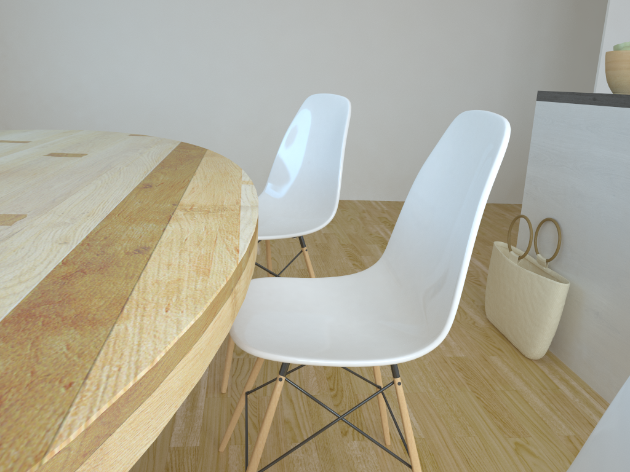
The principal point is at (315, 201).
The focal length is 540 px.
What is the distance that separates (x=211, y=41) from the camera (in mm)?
4088

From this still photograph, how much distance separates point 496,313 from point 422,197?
3.73 ft

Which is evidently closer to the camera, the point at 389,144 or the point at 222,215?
the point at 222,215

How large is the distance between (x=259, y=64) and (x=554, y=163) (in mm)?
2664

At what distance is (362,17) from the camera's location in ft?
13.7

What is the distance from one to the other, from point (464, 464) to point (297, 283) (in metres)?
0.65

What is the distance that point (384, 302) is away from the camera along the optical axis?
1.22m

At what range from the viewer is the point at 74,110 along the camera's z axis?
4.08m

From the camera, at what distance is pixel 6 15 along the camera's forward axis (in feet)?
12.7

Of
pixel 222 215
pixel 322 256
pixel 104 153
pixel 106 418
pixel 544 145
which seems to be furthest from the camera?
pixel 322 256

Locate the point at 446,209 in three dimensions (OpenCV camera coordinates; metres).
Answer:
(0.28, 0.02, 1.14)

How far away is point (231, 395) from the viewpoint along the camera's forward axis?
64.9 inches

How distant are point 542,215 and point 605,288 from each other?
0.44 m

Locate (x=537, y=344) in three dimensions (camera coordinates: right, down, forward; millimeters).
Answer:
(777, 499, 1903)

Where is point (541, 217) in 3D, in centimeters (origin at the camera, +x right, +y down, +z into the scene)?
(88, 6, 212)

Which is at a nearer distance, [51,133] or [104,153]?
[104,153]

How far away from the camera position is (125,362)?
41cm

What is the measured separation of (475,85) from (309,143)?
2864mm

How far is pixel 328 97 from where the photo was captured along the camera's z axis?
6.31ft

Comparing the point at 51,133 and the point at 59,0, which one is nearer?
the point at 51,133

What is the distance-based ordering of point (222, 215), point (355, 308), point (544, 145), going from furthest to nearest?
point (544, 145) → point (355, 308) → point (222, 215)

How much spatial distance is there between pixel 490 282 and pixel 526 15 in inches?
116

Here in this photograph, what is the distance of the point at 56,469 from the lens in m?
0.31
